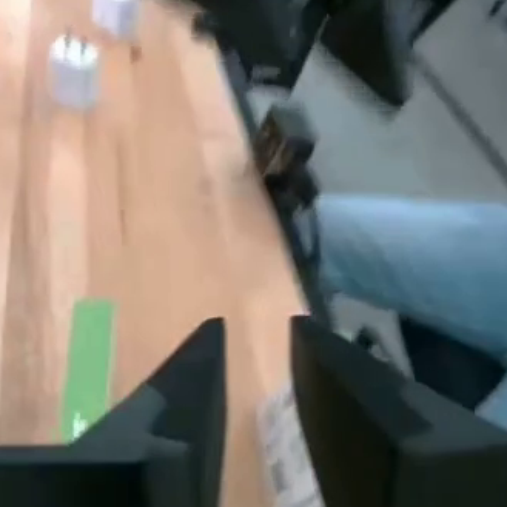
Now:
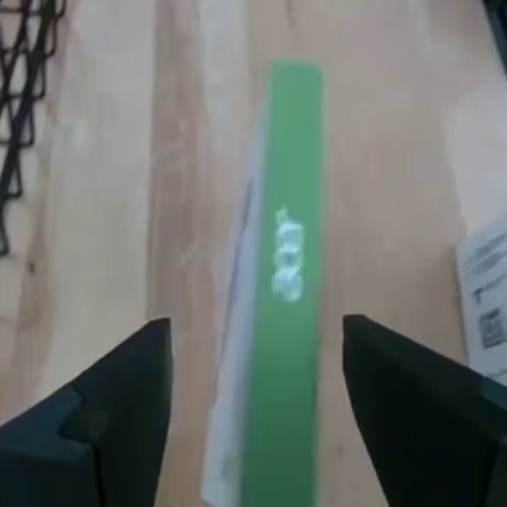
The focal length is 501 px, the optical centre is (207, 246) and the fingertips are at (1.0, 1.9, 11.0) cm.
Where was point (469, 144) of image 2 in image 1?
[264, 320]
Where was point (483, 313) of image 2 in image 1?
[272, 463]
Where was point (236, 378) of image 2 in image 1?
out of view
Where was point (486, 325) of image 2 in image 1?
[275, 473]
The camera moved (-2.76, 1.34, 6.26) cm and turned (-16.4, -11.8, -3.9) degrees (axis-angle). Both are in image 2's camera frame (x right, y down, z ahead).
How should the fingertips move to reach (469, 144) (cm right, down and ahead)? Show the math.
Match in image 1: (264, 320)
Lens distortion: small
With the camera's turn undone = (264, 320) rotated by (16.4, 11.8, 3.9) degrees = (372, 183)
Shift in x = 372 - 469 = -97 px
Pixels from centre = 372 - 207 = 165 px
Depth = (focal length × move right - pixels from centre × move ahead) / shift = (501 × (-2.76) - 165 × 6.26) / (-97) = (-1382.76 - 1032.9) / (-97) = -2415.66 / (-97) = 24.9 cm
Right of the camera = (x - centre x) × depth / focal length = (469 - 207) × 24.9 / 501 = 13.0 cm
Down from the camera = (y - centre y) × depth / focal length = (144 - 246) × 24.9 / 501 = -5.1 cm
Offset = (right, down, depth) - fingertips = (13.0, -5.1, 24.9) - (1.0, 1.9, 11.0) = (12.0, -7.0, 13.9) cm
Is that point where the fingertips would close? no
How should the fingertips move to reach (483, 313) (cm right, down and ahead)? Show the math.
Match in image 1: (272, 463)
Lens distortion: small
With the camera's turn undone = (272, 463) rotated by (16.4, 11.8, 3.9) degrees = (362, 320)
Shift in x = 362 - 483 = -121 px
Pixels from centre = 362 - 207 = 155 px
Depth = (focal length × move right - pixels from centre × move ahead) / shift = (501 × (-2.76) - 155 × 6.26) / (-121) = (-1382.76 - 970.3) / (-121) = -2353.06 / (-121) = 19.4 cm
Right of the camera = (x - centre x) × depth / focal length = (483 - 207) × 19.4 / 501 = 10.7 cm
Down from the camera = (y - centre y) × depth / focal length = (313 - 246) × 19.4 / 501 = 2.6 cm
Offset = (right, down, depth) - fingertips = (10.7, 2.6, 19.4) - (1.0, 1.9, 11.0) = (9.7, 0.7, 8.4) cm
Is that point where the fingertips would close? no
